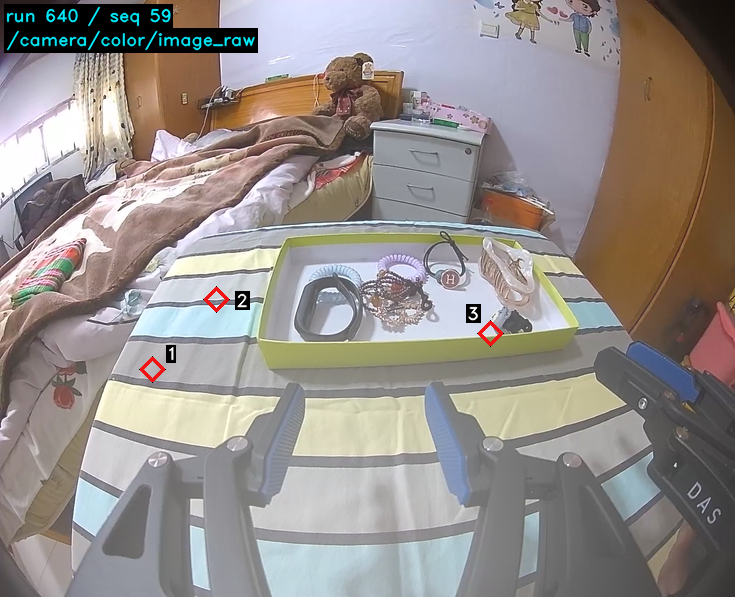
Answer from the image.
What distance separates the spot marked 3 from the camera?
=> roughly 24.0 centimeters
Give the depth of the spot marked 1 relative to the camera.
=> roughly 20.1 centimeters
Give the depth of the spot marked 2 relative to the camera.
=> roughly 27.0 centimeters
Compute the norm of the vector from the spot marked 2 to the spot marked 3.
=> roughly 27.5 centimeters
